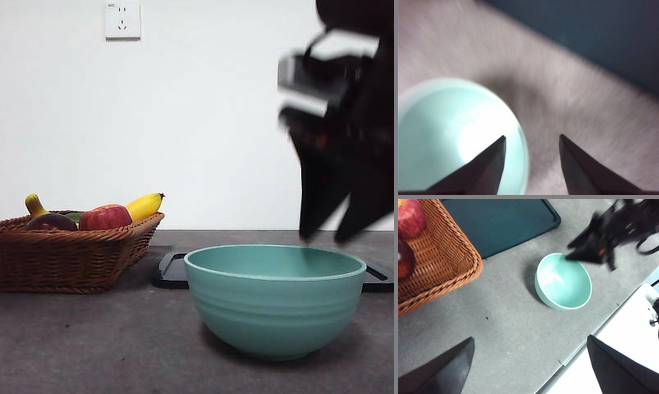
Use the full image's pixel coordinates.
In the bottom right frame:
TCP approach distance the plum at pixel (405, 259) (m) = 0.156
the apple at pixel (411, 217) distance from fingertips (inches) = 11.0
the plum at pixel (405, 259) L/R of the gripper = left
